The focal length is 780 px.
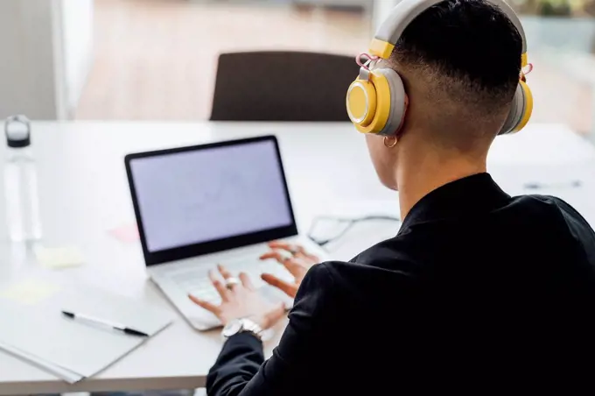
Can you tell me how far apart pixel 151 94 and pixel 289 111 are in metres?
2.36

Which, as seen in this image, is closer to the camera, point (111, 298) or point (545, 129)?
point (111, 298)

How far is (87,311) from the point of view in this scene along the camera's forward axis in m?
1.33

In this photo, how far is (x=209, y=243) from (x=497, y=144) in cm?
102

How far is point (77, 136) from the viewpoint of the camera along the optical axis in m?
2.03

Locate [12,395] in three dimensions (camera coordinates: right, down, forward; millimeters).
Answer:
(-440, 305, 1201)

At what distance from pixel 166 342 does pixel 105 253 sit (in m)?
0.32

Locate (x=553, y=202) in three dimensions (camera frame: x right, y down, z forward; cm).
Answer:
(35, 1, 105)

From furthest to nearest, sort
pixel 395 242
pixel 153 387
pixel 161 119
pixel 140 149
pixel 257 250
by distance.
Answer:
1. pixel 161 119
2. pixel 140 149
3. pixel 257 250
4. pixel 153 387
5. pixel 395 242

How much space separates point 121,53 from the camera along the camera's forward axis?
16.3ft

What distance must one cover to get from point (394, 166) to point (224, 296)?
415mm

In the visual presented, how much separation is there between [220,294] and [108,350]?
22cm

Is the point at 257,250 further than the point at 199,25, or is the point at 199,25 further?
the point at 199,25

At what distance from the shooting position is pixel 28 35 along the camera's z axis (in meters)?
3.26

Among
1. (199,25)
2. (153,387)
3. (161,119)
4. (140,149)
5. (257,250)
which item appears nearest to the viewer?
(153,387)

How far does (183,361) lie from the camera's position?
4.03 feet

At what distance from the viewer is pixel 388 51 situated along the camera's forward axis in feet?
3.41

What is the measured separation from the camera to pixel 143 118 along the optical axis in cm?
414

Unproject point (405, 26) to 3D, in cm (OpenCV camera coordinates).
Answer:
(14, -23, 102)

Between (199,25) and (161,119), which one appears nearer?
(161,119)

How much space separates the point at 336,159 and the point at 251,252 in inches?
22.1

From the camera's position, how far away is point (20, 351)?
1.21 metres

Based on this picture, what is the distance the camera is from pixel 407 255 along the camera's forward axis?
0.94 metres
